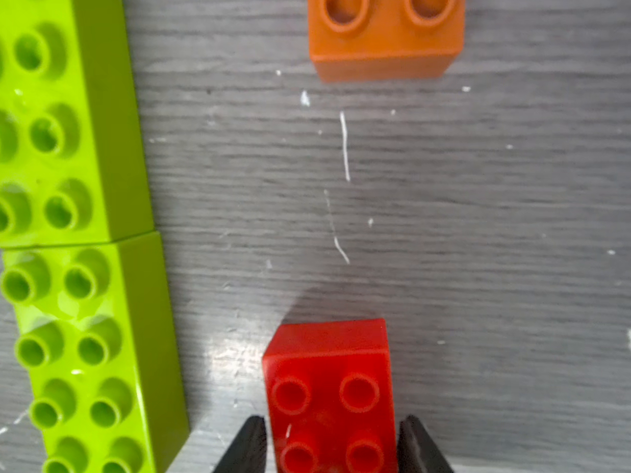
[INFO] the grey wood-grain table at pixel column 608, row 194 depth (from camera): 83 mm
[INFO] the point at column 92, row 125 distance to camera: 84 mm
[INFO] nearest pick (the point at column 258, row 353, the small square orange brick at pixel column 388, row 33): The small square orange brick at pixel column 388, row 33
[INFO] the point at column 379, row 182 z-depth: 92 mm
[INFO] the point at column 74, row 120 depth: 83 mm
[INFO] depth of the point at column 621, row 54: 78 mm
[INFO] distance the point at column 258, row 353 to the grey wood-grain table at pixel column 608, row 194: 105 mm
